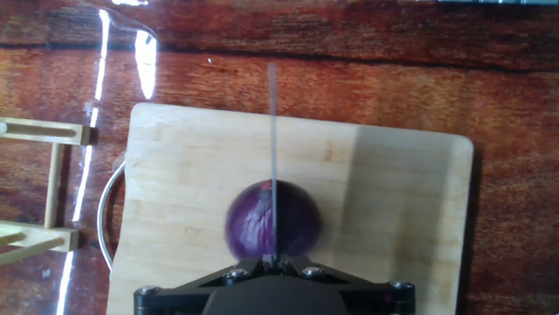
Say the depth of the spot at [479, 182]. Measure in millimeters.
382
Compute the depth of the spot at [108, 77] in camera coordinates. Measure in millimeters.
425
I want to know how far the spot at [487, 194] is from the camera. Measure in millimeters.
381
